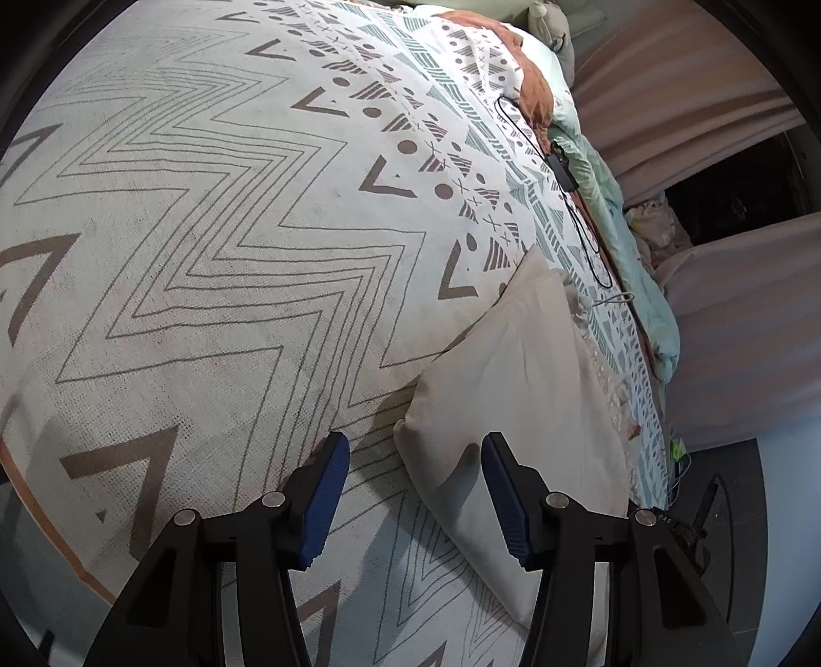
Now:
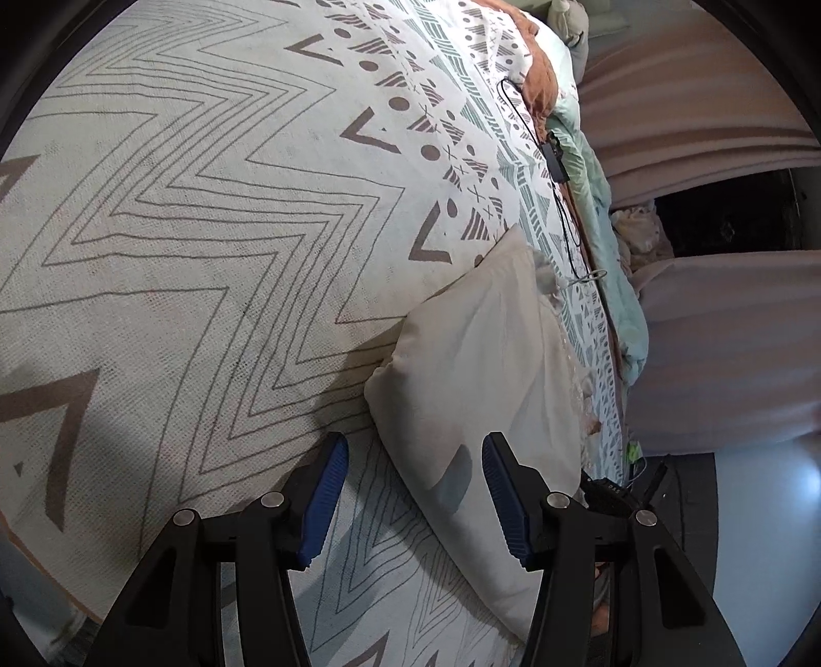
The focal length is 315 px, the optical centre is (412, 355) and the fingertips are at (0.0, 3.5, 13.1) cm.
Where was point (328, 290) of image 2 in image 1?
[370, 339]
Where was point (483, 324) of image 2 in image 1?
[513, 352]
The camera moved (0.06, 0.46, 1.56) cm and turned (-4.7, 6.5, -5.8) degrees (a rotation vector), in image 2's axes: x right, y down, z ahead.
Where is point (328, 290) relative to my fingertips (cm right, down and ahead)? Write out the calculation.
In image 1: (370, 339)
Lens distortion: too large to triangulate
Estimated depth ≈ 12.0 cm
Right of the camera ≈ -3.3 cm
Down from the camera ≈ -2.6 cm
From the fingertips = (right, down, depth) - fingertips = (-3.3, -2.6, 12.0) - (0.0, 3.5, 13.1) = (-3.3, -6.1, -1.1) cm
Between the fingers? no
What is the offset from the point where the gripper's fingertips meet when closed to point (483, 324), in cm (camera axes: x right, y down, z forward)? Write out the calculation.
In image 1: (513, 352)
Lens distortion: small
With the camera's turn undone = (513, 352) rotated by (4.7, -6.5, 5.8) degrees = (476, 335)
Disparity in y = 335 - 324 = 11 px
Pixels from centre = 335 - 355 = -20 px
Depth = (focal length × move down - pixels from centre × move ahead) / disparity = (315 × 0.46 - (-20) × 1.56) / 11 = (144.9 - (-31.2)) / 11 = 176.1 / 11 = 16.0 cm
Right of the camera = (x - centre x) × depth / focal length = (483 - 412) × 16.0 / 315 = 3.6 cm
Down from the camera = (y - centre y) × depth / focal length = (324 - 355) × 16.0 / 315 = -1.6 cm
From the fingertips = (right, down, depth) - fingertips = (3.6, -1.6, 16.0) - (0.0, 3.5, 13.1) = (3.6, -5.1, 2.9) cm
Between the fingers? no
